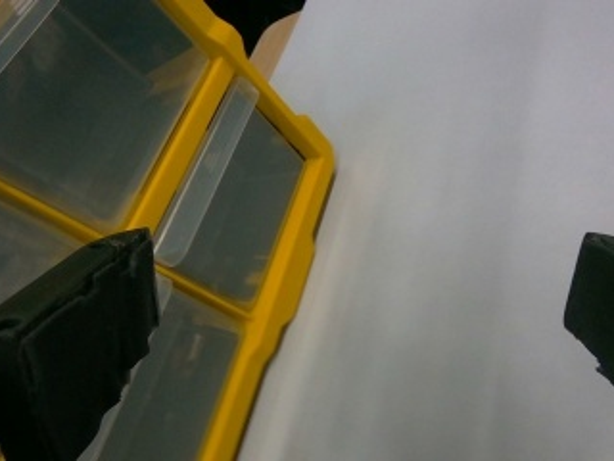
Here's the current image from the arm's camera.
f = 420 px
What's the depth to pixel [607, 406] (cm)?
approximately 16 centimetres
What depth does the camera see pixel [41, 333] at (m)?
approximately 0.06 metres
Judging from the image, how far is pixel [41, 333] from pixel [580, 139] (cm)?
approximately 25 centimetres
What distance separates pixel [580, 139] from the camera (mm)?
approximately 217 millimetres
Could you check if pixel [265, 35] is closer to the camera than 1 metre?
yes
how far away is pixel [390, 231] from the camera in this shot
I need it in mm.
approximately 259 millimetres
